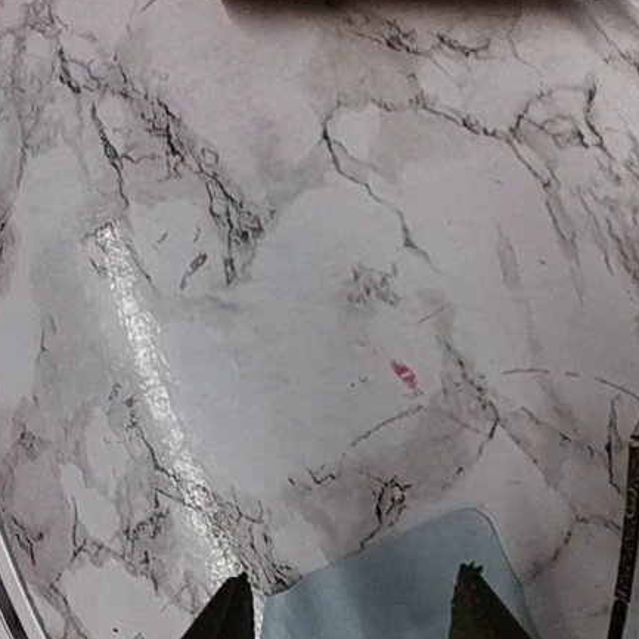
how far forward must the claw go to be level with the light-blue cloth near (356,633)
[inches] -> about 0.9in
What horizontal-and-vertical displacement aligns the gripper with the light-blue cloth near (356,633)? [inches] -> right 0.1in; down 1.9in
